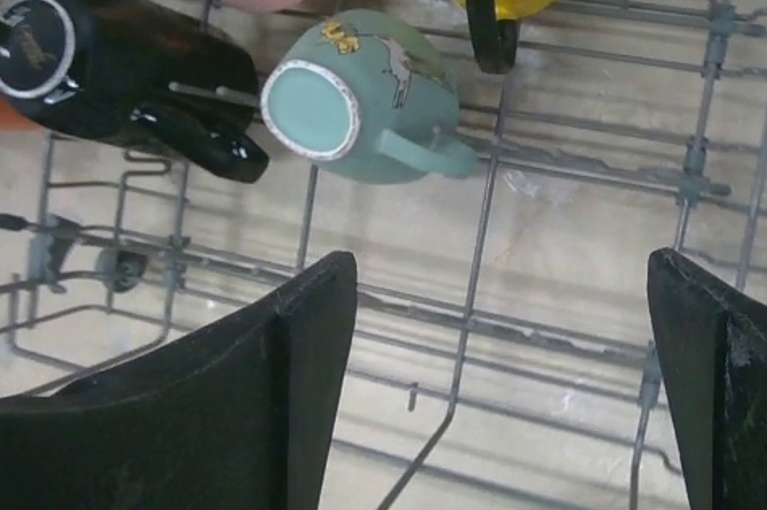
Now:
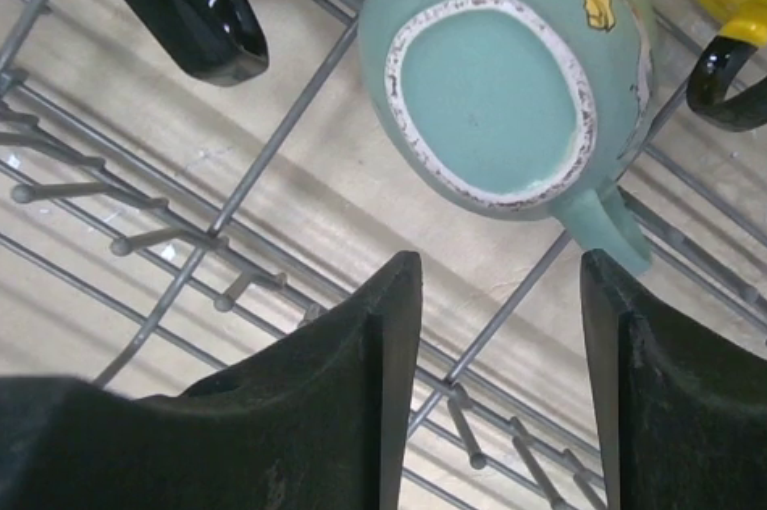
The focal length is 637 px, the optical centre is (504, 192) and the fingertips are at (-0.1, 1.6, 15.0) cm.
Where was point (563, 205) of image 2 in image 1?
[376, 144]
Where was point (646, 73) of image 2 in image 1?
[402, 62]
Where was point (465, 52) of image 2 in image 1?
[290, 91]
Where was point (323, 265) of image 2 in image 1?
[384, 292]
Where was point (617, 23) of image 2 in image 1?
[363, 46]
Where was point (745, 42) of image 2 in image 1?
[505, 20]
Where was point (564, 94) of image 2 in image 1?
[332, 87]
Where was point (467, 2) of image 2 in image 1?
[279, 70]
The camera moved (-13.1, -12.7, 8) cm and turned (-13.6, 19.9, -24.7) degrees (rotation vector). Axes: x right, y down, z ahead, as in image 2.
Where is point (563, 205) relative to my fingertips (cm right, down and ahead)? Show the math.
In image 1: (376, 144)
Lens distortion: small
Without the rotation = (376, 144) rotated by (13.6, -19.9, 24.7) degrees = (185, -144)
Parallax in x = 185 − 563 = -378 px
Pixels from centre = 185 − 504 = -319 px
Depth = (focal length × move right − pixels from centre × move ahead) / parallax = (637 × (-13.1) − (-319) × 8) / (-378) = (-8344.7 − (-2552)) / (-378) = -5792.7 / (-378) = 15.3 cm
Right of the camera = (x − centre x) × depth / focal length = (563 − 504) × 15.3 / 637 = 1.4 cm
Down from the camera = (y − centre y) × depth / focal length = (205 − 192) × 15.3 / 637 = 0.3 cm
From the fingertips = (right, down, depth) − fingertips = (1.4, 0.3, 15.3) − (-0.1, 1.6, 15.0) = (1.5, -1.3, 0.3) cm
Between the fingers? maybe
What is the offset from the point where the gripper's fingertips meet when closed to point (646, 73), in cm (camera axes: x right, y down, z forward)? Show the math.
In image 1: (402, 62)
Lens distortion: small
Without the rotation = (402, 62) rotated by (13.6, -19.9, 24.7) degrees = (254, -222)
Parallax in x = 254 − 646 = -392 px
Pixels from centre = 254 − 504 = -250 px
Depth = (focal length × move right − pixels from centre × move ahead) / parallax = (637 × (-13.1) − (-250) × 8) / (-392) = (-8344.7 − (-2000)) / (-392) = -6344.7 / (-392) = 16.2 cm
Right of the camera = (x − centre x) × depth / focal length = (646 − 504) × 16.2 / 637 = 3.6 cm
Down from the camera = (y − centre y) × depth / focal length = (73 − 192) × 16.2 / 637 = -3.0 cm
From the fingertips = (right, down, depth) − fingertips = (3.6, -3.0, 16.2) − (-0.1, 1.6, 15.0) = (3.7, -4.6, 1.2) cm
Between the fingers? no
